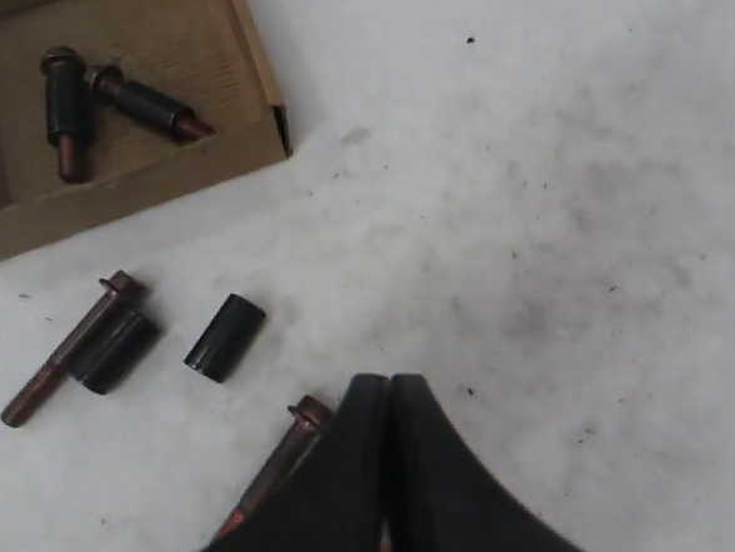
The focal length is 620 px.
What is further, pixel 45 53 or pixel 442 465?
pixel 45 53

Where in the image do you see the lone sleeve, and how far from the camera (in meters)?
[224,336], 0.252 meters

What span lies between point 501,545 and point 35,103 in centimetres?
33.5

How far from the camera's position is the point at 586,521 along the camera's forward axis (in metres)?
0.234

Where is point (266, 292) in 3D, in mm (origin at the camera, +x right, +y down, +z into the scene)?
(-44, 7, 275)

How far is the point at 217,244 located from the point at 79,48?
0.475 ft

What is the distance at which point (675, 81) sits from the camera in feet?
0.996

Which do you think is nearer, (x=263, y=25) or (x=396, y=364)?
(x=396, y=364)

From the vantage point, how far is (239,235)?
0.939 ft

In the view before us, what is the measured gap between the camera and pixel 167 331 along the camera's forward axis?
27.1cm

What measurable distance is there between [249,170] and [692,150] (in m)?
0.210

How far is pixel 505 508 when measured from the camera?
0.075 metres

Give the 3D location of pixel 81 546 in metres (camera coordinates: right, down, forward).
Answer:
(-0.108, 0.102, 0.243)

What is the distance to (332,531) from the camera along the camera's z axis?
0.225 ft

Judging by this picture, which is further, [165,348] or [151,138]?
[151,138]

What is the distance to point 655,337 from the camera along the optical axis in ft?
0.843

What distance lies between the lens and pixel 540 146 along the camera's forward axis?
0.294m
